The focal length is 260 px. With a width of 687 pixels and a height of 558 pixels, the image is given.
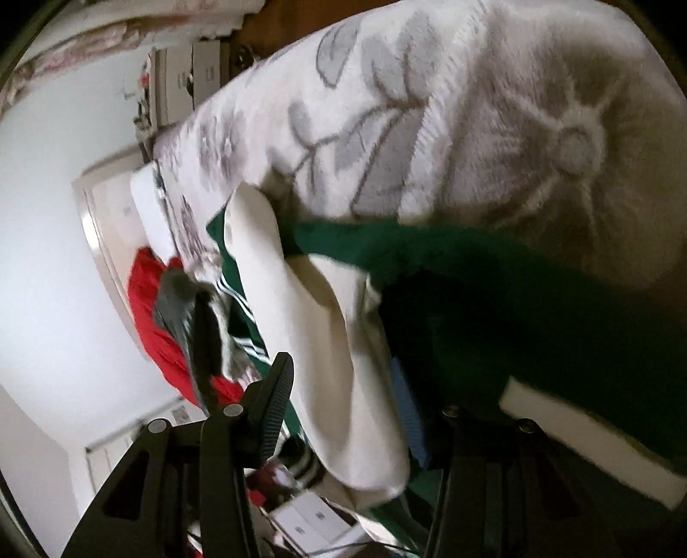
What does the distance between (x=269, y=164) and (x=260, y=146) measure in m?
0.027

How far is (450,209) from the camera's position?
0.115 m

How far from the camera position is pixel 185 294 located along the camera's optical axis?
1.551ft

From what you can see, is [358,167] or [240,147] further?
[240,147]

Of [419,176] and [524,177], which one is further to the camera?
[419,176]

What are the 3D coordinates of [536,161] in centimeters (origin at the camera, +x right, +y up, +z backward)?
(8.0, 5.2, -7.6)

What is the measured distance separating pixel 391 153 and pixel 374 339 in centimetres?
10.1

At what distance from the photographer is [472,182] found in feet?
0.338

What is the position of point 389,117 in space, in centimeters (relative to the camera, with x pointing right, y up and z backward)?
(2.7, 9.5, -12.3)

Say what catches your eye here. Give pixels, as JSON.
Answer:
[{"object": "green garment", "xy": [537, 309]}, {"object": "grey cloth", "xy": [163, 309]}, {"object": "white box", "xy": [314, 520]}]

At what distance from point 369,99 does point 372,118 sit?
0.042 ft

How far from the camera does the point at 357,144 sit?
148 millimetres

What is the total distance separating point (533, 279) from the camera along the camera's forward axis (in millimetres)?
81

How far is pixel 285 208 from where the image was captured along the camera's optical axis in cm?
23.7

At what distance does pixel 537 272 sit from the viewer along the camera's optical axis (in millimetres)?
80

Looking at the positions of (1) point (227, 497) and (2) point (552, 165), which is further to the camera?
(2) point (552, 165)

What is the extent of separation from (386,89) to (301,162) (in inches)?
3.87

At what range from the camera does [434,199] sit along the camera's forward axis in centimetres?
11.6
